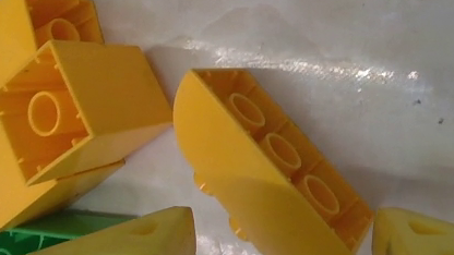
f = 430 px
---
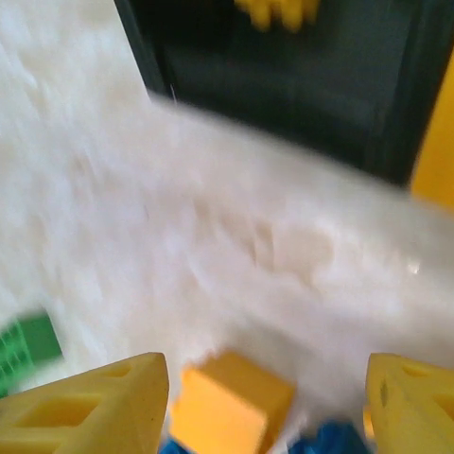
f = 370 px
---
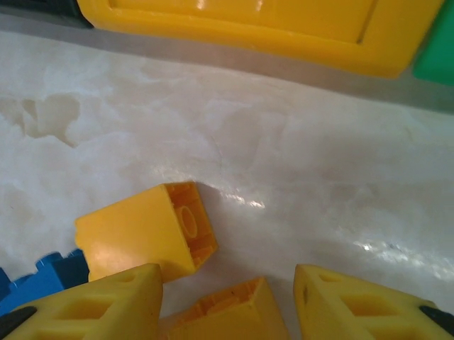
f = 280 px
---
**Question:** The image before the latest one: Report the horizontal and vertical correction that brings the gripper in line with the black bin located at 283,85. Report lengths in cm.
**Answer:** Right by 0.6 cm, up by 6.2 cm.

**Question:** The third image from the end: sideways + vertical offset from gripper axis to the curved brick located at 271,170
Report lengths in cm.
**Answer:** Left by 0.3 cm, up by 0.1 cm.

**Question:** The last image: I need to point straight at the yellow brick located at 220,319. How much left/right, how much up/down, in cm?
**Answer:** Left by 0.3 cm, down by 0.3 cm.

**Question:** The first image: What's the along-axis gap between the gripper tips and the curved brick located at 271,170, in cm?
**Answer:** Approx. 1.8 cm.

